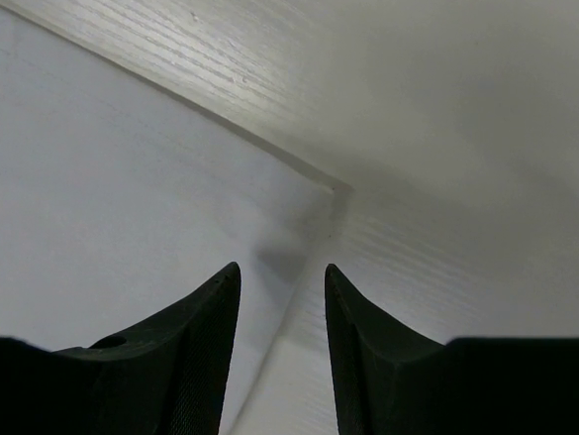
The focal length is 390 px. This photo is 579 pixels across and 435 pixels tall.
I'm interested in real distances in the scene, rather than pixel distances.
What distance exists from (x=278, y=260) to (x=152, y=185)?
0.209ft

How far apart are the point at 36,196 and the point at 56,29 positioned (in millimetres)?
72

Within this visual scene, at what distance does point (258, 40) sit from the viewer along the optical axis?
14.6cm

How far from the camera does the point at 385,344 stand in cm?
7.4

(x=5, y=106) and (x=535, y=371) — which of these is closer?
(x=535, y=371)

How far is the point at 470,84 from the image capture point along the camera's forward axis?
144 millimetres

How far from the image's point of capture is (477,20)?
0.137 m

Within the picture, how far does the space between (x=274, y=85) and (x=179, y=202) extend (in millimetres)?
65

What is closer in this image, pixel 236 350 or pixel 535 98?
pixel 535 98

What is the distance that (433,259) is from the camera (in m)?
0.169

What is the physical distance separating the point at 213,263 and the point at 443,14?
13.7 centimetres

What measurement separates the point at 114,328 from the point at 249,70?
0.143 meters

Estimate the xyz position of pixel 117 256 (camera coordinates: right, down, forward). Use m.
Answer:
(-0.081, 0.018, 0.183)

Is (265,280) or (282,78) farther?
(265,280)

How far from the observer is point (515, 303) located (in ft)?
0.564

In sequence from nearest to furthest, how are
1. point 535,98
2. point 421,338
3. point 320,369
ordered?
point 421,338, point 535,98, point 320,369

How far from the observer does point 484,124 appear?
5.83 inches

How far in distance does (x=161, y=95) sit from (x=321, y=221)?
83 mm

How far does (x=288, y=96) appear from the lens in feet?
0.498

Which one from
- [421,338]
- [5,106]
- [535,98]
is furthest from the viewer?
[5,106]

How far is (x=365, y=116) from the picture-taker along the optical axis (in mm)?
151

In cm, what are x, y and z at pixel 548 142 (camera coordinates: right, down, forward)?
(10.1, -2.9, 14.8)

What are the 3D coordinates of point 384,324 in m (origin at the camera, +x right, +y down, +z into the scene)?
(0.022, 0.024, 0.088)
